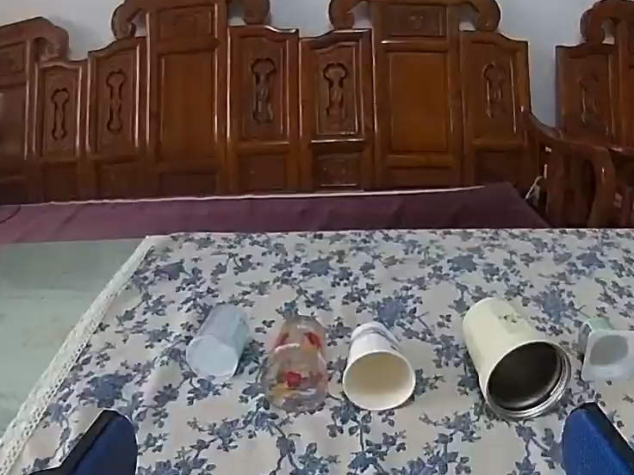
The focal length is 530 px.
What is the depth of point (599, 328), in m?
0.57
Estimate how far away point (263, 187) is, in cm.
158.5
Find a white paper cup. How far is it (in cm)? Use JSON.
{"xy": [378, 367], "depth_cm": 51.9}
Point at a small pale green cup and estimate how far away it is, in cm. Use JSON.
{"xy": [608, 350], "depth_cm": 54.4}
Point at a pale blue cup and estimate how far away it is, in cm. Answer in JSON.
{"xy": [219, 342], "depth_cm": 56.2}
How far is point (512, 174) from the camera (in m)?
1.57
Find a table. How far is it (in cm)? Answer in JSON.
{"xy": [8, 316], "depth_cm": 70.1}
